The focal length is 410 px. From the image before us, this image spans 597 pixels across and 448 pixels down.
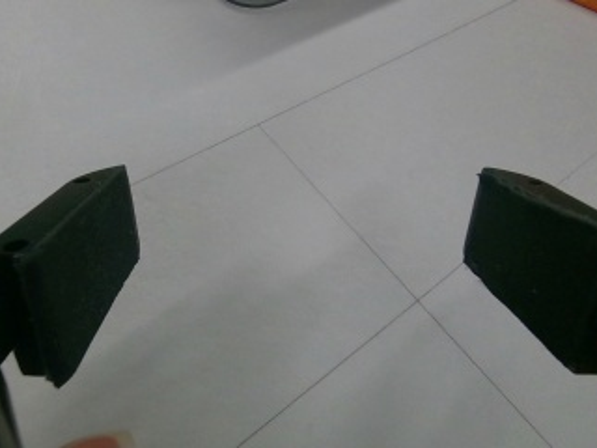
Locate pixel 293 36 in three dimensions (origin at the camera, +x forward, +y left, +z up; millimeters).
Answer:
(201, 3, 93)

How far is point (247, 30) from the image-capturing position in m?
0.20

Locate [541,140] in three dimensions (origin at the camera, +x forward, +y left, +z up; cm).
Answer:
(18.5, -10.8, 3.7)

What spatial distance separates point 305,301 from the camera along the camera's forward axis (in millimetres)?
132

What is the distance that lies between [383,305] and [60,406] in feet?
0.33

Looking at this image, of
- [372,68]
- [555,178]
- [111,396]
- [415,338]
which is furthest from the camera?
[372,68]

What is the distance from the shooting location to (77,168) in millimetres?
145

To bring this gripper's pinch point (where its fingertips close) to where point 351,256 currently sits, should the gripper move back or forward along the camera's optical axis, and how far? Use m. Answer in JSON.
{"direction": "forward", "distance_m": 0.035}

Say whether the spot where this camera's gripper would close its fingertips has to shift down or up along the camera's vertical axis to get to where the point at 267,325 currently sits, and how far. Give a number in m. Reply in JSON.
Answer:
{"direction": "down", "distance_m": 0.036}

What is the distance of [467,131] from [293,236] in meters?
0.10

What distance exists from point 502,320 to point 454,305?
17 mm

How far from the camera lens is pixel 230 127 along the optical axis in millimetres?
165

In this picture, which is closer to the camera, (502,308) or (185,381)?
(185,381)

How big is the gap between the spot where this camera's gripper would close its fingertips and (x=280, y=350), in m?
0.04

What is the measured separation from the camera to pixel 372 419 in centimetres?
11.6

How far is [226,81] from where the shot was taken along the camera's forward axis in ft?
0.59

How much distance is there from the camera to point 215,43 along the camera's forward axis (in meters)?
0.19

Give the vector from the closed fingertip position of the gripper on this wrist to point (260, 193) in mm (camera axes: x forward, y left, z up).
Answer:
(43, 13, 7)

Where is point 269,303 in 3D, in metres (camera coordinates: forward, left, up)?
(0.130, 0.009, -0.025)

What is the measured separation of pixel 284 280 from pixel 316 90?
94mm

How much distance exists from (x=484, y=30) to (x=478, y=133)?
7.9 cm

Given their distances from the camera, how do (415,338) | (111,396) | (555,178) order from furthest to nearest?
(555,178) → (415,338) → (111,396)

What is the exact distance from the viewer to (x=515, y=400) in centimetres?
12.5

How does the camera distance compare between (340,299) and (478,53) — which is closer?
(340,299)

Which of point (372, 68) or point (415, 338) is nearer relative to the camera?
point (415, 338)

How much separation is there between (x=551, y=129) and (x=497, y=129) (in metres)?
0.03

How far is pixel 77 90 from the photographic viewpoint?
16.5 centimetres
